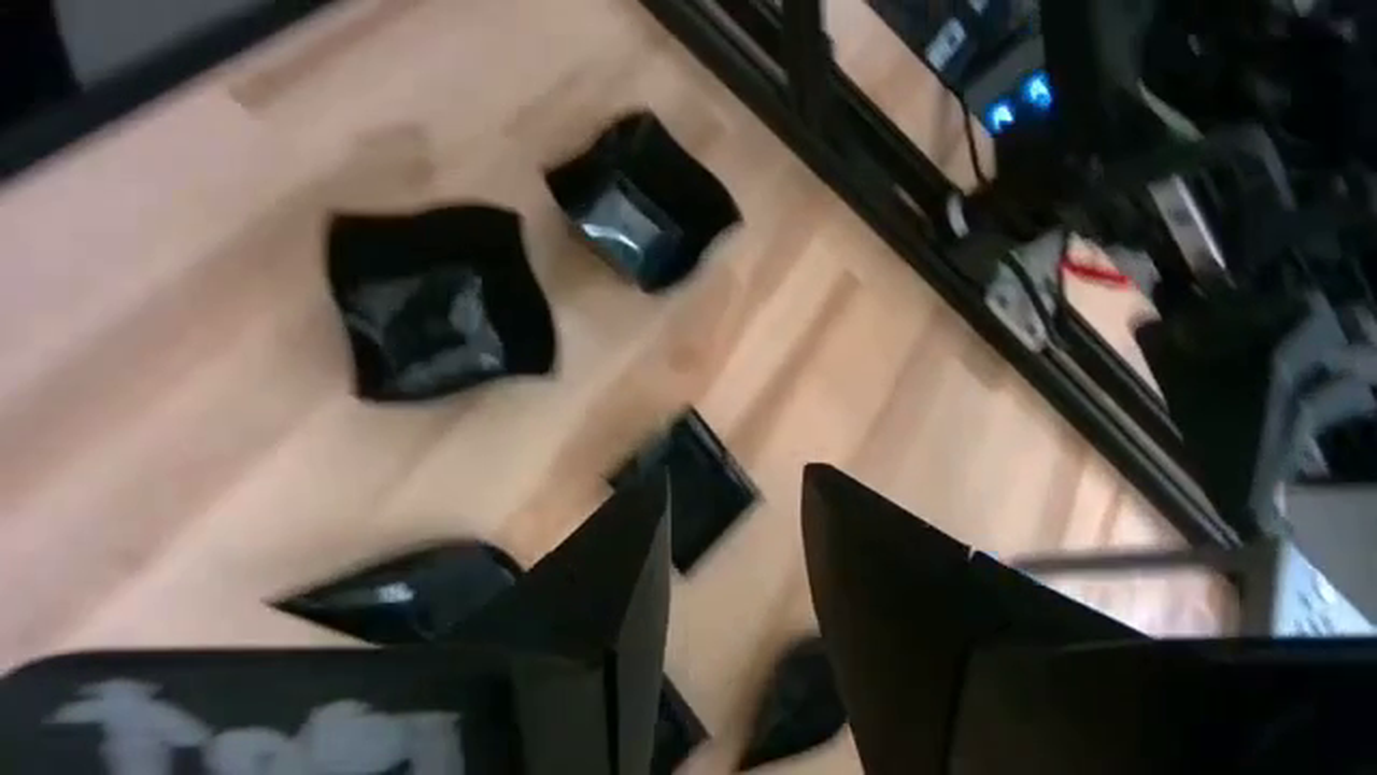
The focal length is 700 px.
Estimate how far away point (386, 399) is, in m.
0.280
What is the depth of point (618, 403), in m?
0.356
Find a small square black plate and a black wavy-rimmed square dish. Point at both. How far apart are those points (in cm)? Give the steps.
Small square black plate: at (715, 494), depth: about 35.0 cm
Black wavy-rimmed square dish: at (648, 205), depth: about 36.7 cm
Offset across the image: about 15.2 cm
Depth offset = 36.7 - 35.0 = 1.7 cm
Straight-line distance = sqrt(offset across the image^2 + depth offset^2) = sqrt(15.2^2 + 1.7^2) = 15.3 cm
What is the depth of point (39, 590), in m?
0.238
